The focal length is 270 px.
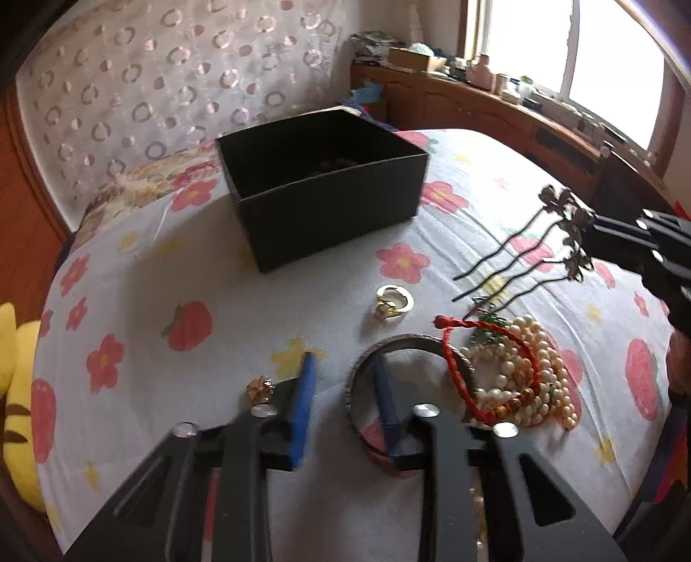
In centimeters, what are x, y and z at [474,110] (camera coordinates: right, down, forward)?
(68.2, -97.0, 102.9)

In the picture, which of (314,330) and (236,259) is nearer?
(314,330)

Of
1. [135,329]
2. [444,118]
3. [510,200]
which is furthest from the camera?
[444,118]

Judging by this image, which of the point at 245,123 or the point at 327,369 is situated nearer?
the point at 327,369

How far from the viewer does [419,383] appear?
0.123 meters

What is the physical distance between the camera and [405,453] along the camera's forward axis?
6.4cm

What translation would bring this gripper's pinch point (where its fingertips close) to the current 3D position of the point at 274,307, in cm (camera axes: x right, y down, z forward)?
(-4.1, -2.7, 2.0)

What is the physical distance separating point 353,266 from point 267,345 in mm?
73

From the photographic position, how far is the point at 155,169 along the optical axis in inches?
33.40

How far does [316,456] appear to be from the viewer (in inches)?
4.05

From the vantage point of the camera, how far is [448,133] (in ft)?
1.096

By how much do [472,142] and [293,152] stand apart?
0.278 meters

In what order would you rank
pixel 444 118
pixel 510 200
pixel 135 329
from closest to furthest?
pixel 135 329
pixel 510 200
pixel 444 118

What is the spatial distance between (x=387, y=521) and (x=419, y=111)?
1.820m

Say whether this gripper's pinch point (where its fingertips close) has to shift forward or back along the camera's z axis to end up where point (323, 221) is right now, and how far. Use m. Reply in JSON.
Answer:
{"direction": "forward", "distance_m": 0.025}

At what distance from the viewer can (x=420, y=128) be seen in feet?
4.612

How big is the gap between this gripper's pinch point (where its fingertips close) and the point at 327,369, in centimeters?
0.9

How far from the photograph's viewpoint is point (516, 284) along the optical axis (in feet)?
0.527

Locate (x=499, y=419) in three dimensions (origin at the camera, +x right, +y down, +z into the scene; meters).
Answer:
(0.067, 0.055, 0.092)

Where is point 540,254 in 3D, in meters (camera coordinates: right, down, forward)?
(0.165, -0.033, 0.179)

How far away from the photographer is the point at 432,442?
2.48 inches

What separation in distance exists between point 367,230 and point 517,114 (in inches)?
51.77

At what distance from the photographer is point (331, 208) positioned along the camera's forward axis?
151 millimetres

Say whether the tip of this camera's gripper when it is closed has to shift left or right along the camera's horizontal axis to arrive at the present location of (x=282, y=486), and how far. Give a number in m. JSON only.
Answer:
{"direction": "left", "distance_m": 0.028}

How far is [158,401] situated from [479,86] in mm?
1860

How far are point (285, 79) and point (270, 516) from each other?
2148 mm

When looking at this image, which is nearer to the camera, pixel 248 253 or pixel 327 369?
pixel 327 369
